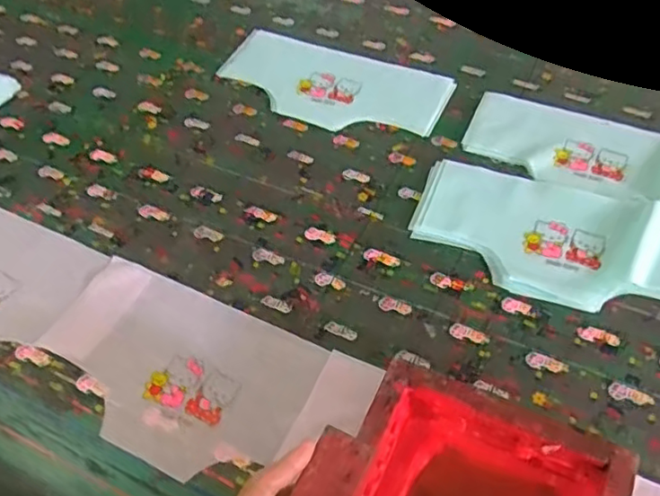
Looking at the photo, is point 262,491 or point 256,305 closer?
point 262,491

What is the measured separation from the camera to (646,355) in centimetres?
57.3

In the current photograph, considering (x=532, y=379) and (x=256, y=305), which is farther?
(x=256, y=305)

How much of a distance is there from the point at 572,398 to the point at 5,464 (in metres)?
0.517

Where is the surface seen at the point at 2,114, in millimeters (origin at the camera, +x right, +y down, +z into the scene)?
(-452, -184, 823)

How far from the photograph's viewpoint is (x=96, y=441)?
537 mm

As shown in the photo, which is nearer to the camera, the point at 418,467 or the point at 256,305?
the point at 418,467

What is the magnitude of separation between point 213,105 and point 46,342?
1.287 feet

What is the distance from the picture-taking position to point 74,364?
0.581m

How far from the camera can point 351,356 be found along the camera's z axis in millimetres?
580

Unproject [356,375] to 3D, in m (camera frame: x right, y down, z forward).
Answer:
(0.025, 0.120, 0.563)

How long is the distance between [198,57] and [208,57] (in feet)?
0.053

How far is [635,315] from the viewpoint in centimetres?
59.9

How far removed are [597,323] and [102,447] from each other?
0.486m

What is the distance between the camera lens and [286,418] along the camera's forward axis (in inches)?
21.36

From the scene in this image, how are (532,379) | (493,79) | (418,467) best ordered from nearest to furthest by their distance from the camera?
(418,467), (532,379), (493,79)

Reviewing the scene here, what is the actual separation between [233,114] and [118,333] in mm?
350

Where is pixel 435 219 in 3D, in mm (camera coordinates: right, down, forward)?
(119, -32, 675)

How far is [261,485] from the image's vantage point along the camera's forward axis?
1.430 ft

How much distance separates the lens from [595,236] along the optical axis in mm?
656

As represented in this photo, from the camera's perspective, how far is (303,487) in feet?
1.448

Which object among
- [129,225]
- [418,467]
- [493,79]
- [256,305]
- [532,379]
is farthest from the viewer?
[493,79]

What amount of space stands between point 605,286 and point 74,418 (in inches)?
21.17
